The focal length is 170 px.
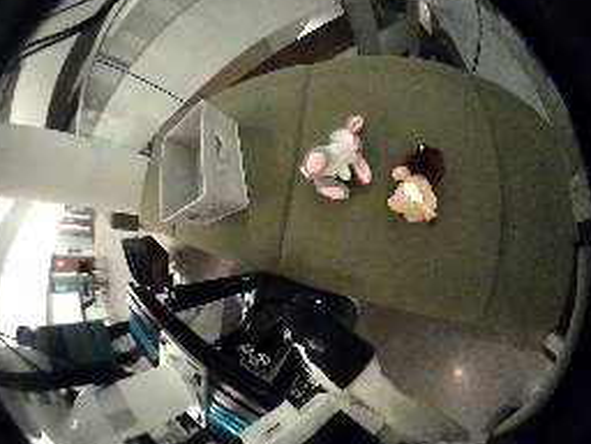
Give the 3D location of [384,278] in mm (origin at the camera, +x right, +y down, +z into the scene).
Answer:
(202, 122, 357)

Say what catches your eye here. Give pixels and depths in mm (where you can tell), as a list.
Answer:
- white container [202, 176]
- olive green table [393, 253]: 356 mm

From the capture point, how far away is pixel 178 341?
0.22m

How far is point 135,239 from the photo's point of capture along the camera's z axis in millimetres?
1069

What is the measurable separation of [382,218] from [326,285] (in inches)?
8.12

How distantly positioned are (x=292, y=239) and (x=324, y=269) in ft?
0.38

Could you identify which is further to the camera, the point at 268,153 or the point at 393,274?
the point at 268,153

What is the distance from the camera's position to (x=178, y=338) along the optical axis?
226 millimetres

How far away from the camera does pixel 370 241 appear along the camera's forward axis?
1.245 feet

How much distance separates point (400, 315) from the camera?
2.267ft

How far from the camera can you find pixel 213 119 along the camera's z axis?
0.46 m

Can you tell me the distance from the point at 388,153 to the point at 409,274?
279mm

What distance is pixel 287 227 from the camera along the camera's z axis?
0.47m

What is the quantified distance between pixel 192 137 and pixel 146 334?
67.7cm

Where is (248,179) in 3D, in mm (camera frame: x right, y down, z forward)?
(-150, -140, 539)

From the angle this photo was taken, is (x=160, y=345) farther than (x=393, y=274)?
No

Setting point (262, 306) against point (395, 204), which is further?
point (262, 306)

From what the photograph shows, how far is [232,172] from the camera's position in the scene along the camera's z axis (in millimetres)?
484
